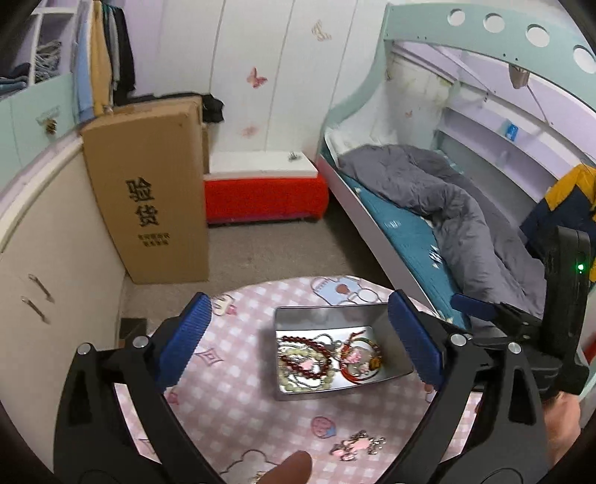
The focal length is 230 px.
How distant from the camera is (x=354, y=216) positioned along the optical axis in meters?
1.22

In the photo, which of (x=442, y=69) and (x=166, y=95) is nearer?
(x=166, y=95)

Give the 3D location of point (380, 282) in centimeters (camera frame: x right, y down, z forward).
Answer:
(48.4, 31.2, 129.3)

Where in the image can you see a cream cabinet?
(56,260)

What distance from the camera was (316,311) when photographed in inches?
9.56

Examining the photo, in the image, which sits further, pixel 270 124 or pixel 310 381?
pixel 270 124

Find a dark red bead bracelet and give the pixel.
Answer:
(298, 357)

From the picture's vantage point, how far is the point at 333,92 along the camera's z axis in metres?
1.32

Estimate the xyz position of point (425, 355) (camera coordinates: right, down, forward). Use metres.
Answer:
(0.047, 0.047, 0.067)

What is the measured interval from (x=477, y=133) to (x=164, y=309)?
245.1 centimetres

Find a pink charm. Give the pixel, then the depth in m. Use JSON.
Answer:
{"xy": [357, 359], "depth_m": 0.252}

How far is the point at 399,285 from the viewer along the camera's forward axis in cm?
89.3

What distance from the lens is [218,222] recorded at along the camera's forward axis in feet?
4.57

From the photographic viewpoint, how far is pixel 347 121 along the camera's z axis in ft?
4.87

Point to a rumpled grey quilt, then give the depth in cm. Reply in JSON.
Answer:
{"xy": [447, 197], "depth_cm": 94.0}

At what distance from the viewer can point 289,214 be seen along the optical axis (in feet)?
4.81

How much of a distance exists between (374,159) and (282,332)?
4.200ft

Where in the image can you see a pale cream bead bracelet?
[294, 384]

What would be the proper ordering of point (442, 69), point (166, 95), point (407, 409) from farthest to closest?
point (442, 69), point (166, 95), point (407, 409)

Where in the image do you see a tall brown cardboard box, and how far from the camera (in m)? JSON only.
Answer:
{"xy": [149, 193], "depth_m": 0.711}

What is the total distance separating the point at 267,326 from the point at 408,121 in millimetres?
1920

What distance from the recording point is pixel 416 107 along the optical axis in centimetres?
152.2

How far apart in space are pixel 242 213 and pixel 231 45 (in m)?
1.02
